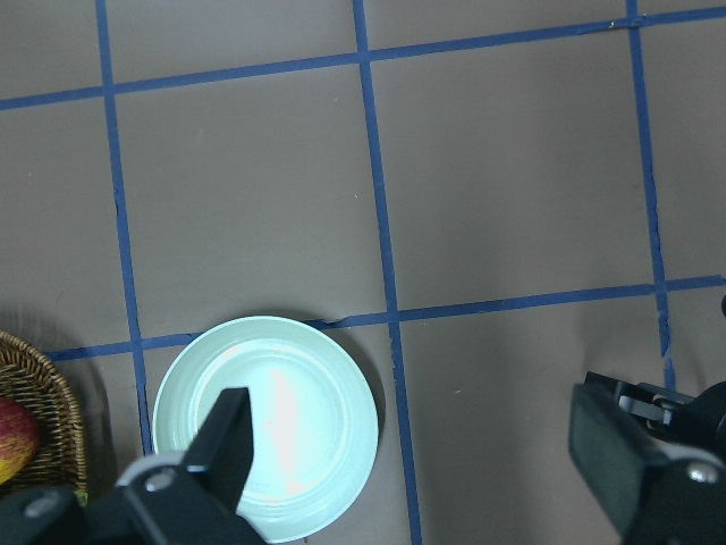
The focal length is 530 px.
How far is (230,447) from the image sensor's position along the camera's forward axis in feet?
0.402

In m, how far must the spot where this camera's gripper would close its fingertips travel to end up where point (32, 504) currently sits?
0.098

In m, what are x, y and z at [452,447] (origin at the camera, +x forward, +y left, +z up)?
(0.480, -0.072, -0.161)

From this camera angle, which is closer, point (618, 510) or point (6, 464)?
point (618, 510)

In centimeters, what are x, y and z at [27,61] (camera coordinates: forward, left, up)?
(49.4, 32.3, 19.5)

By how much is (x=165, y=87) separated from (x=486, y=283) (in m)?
0.345

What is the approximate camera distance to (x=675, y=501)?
9.2cm

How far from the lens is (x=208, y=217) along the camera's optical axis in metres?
0.488

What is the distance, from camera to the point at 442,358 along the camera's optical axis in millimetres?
480

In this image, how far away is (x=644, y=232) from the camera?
47.3 centimetres

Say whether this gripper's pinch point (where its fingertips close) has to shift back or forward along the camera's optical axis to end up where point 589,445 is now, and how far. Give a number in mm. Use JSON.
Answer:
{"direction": "back", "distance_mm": 26}

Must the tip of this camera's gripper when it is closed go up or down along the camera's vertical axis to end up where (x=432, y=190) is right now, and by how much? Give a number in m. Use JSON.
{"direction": "up", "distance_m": 0.111}

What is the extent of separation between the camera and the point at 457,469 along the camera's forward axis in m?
0.480

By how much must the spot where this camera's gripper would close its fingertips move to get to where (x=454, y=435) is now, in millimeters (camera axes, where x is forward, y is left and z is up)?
(321, -63, -111)

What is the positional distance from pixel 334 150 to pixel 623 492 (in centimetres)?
41.0

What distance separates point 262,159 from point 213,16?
0.140 meters

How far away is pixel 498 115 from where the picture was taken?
477 millimetres

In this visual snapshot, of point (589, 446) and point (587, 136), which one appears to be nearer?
point (589, 446)

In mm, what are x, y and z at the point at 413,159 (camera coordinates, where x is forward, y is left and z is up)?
(481, -37, 100)

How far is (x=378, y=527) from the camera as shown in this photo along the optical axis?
48.3 cm

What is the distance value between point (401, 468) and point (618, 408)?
15.10 inches

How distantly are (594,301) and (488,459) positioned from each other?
0.171 metres

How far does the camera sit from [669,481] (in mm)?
99

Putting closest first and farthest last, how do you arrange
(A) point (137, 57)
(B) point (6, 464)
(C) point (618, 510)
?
(C) point (618, 510) < (B) point (6, 464) < (A) point (137, 57)

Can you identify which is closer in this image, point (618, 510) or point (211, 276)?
point (618, 510)

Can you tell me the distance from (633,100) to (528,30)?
0.372 ft

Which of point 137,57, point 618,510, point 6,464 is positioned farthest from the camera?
point 137,57
